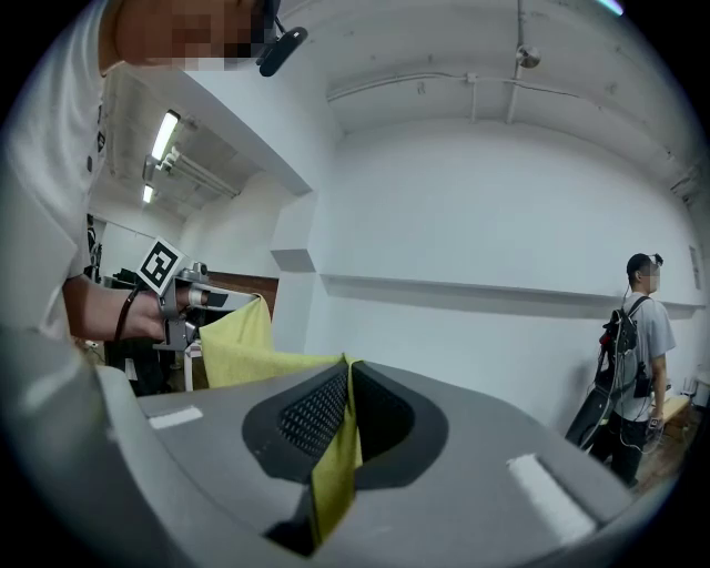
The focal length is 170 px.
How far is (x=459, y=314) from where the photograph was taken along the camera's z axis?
0.975 m

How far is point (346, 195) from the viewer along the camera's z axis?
132.9 cm

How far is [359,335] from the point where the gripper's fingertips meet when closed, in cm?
116.3

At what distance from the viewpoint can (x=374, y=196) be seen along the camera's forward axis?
47.96 inches

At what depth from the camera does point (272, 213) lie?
1.781 metres

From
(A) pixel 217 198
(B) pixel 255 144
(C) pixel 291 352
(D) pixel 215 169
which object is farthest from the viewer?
(A) pixel 217 198

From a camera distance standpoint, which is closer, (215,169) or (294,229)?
(294,229)

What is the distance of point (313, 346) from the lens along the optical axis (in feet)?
4.064

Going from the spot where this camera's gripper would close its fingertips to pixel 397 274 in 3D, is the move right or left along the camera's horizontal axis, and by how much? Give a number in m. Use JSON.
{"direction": "right", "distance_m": 0.277}

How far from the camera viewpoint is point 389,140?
1.289 metres

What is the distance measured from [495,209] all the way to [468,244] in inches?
13.24

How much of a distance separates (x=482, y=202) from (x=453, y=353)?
101.5 cm

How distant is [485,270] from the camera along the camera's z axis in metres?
0.831

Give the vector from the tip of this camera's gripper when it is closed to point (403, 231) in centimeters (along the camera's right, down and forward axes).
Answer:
(33.2, -39.6, 96.8)

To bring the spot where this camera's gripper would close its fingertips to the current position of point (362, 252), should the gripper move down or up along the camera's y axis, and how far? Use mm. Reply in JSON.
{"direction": "up", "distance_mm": 264}

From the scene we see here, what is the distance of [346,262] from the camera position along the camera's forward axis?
3.927ft

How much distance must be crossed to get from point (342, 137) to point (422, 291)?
185.8cm

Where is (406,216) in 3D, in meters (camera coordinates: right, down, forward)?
(0.357, -0.452, 1.085)

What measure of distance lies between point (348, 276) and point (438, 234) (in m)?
0.672

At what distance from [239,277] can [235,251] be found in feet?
1.195

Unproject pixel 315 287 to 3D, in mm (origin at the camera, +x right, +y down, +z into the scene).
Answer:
(-296, 43, 1240)

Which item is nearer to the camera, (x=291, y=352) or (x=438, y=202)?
(x=438, y=202)

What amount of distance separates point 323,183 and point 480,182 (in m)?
1.198

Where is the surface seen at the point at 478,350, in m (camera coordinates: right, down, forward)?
(0.788, 0.432, 0.881)

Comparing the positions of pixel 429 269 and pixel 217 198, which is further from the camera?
pixel 217 198

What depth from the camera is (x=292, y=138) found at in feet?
3.107

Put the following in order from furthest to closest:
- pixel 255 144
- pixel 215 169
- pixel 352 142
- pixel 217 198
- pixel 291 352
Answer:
pixel 217 198
pixel 215 169
pixel 352 142
pixel 291 352
pixel 255 144
